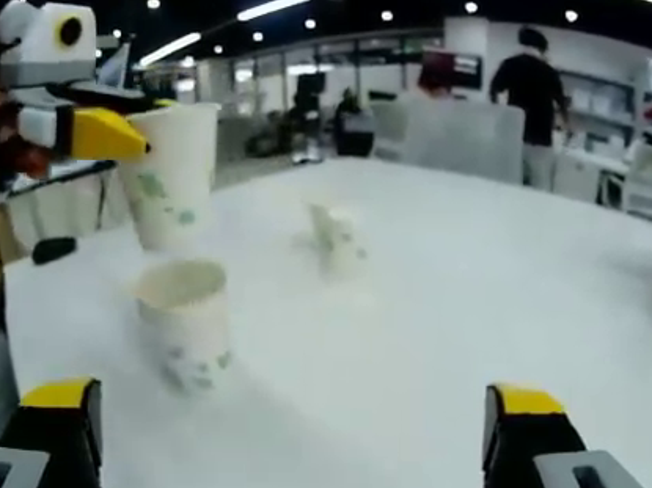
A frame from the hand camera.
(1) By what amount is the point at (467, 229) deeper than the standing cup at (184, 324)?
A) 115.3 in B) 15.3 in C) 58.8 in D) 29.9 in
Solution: B) 15.3 in
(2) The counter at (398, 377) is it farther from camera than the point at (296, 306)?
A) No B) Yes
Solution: A) No
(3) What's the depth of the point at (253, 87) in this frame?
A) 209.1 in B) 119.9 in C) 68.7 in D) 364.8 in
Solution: A) 209.1 in
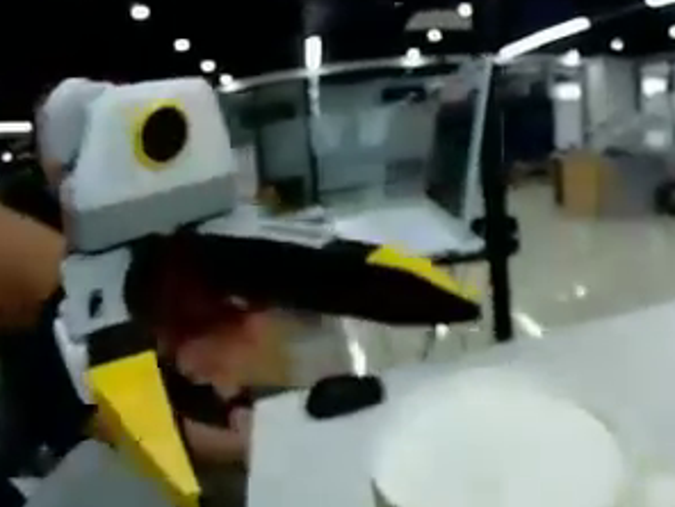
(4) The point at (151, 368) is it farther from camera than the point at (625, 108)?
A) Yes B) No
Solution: B) No
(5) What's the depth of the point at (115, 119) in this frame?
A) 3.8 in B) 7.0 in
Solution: B) 7.0 in
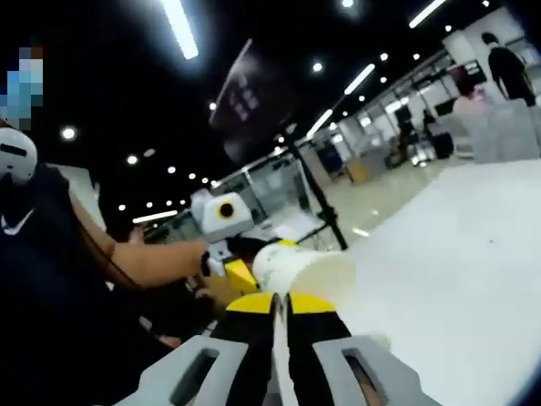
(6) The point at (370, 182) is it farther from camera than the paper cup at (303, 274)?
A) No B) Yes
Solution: B) Yes
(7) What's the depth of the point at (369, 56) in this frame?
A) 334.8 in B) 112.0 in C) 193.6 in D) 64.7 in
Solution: B) 112.0 in
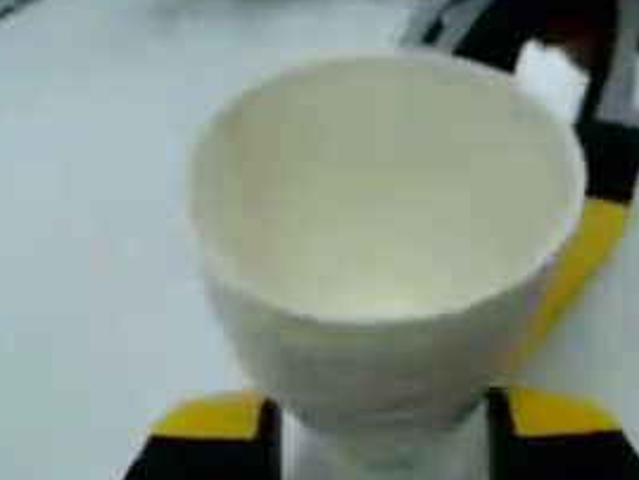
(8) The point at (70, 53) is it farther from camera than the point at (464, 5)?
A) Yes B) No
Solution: A) Yes
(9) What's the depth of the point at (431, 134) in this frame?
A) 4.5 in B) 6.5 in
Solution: A) 4.5 in
